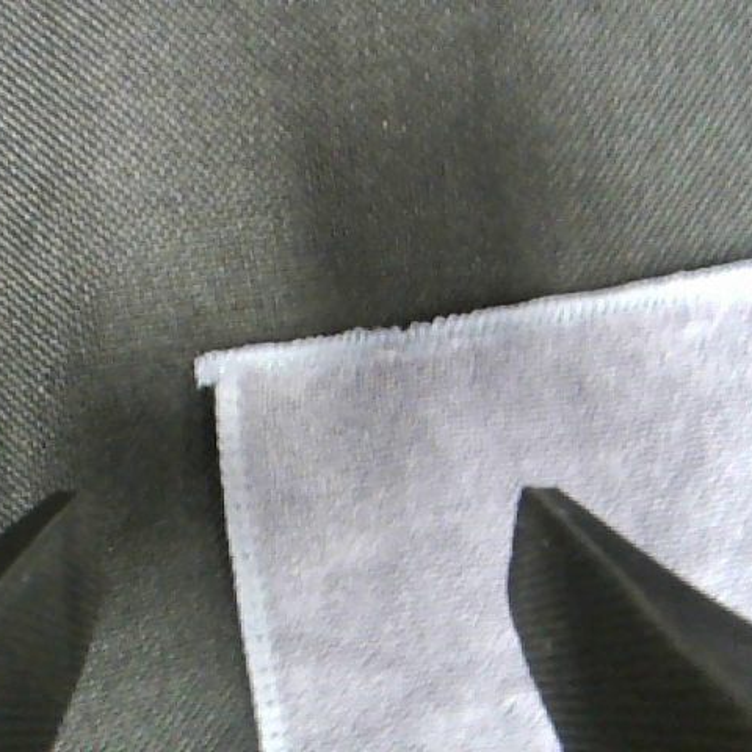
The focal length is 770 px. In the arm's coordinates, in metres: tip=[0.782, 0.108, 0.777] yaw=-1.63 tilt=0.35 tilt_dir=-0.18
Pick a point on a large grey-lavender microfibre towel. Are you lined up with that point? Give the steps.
Large grey-lavender microfibre towel: at (379, 450)
Going straight down, the gripper lands at: (291, 495)
Offset right in the picture ≈ 0.017 m
Offset up in the picture ≈ 0.009 m
Picture right, in the arm's axes = (cos(yaw), sin(yaw)) = (cos(-1.63), sin(-1.63)) = (-0.059, -0.998)
Picture up, in the arm's axes = (-sin(yaw), cos(yaw)) = (0.998, -0.059)
Move = offset right × picture right + offset up × picture up = 0.017 × (-0.059, -0.998) + 0.009 × (0.998, -0.059) = (0.008, -0.017) m
New position = tip + move = (0.782, 0.108) + (0.008, -0.017) = (0.790, 0.091) m
Length of the move = √(0.008² + (-0.017)²) = 0.019 m
Lined up (within 0.02 m)? 0.019 < 0.02, so yes
